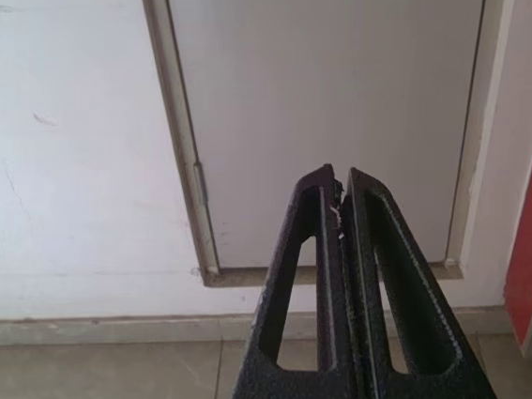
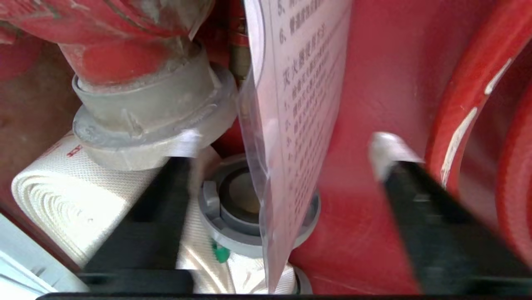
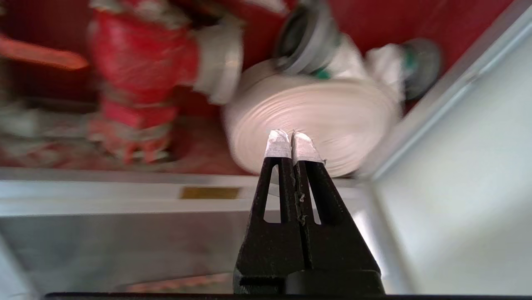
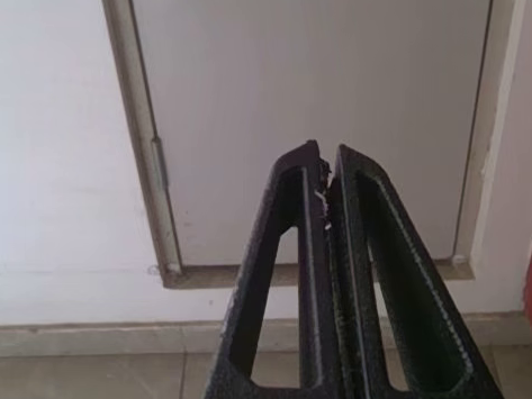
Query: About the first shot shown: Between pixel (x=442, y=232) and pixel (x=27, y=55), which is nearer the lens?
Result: Pixel (x=27, y=55)
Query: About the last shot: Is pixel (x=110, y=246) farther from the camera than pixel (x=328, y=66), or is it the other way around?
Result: Pixel (x=110, y=246)
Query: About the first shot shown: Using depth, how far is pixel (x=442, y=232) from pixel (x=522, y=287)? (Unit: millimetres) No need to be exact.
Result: 196 mm
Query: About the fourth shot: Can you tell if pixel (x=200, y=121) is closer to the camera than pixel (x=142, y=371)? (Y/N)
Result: Y
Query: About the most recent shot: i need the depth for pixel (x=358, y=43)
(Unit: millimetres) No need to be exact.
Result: 1071 mm
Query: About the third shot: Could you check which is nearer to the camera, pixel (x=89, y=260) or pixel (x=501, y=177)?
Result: Pixel (x=501, y=177)
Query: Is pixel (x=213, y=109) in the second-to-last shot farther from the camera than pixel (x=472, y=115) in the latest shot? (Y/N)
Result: N
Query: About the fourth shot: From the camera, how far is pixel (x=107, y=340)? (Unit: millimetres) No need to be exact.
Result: 1451 mm
